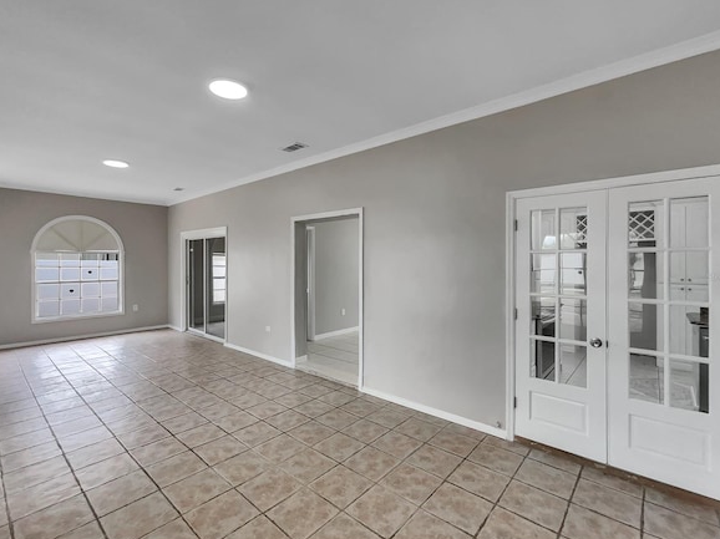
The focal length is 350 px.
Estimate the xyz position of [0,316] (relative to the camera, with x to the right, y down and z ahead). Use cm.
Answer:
(-596, 79, 567)

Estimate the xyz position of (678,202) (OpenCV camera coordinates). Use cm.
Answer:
(202, -43, 226)

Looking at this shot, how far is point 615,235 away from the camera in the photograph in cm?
243

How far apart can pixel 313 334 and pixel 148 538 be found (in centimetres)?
456

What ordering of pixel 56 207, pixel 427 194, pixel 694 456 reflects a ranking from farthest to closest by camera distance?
pixel 56 207 > pixel 427 194 > pixel 694 456

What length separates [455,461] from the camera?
2.54 m

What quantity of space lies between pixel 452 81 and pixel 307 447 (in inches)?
117

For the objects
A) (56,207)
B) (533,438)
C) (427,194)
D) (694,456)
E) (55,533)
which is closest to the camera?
(55,533)

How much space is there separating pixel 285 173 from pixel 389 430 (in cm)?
351

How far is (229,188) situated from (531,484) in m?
5.60

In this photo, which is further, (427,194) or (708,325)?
(427,194)

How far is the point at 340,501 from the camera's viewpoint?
2.11 metres

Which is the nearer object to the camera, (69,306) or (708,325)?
(708,325)

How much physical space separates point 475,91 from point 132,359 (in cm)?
564

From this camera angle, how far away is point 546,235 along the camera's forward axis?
8.96 feet

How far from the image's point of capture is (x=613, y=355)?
8.00 feet

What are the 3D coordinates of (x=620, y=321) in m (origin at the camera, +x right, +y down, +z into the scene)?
(1.80, 0.36, 2.42)

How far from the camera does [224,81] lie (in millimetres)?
2527

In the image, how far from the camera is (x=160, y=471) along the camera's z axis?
239 centimetres

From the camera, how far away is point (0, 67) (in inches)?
90.7

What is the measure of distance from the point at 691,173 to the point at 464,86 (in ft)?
5.09

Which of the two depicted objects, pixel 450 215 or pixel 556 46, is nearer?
pixel 556 46

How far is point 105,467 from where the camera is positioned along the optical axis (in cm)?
243
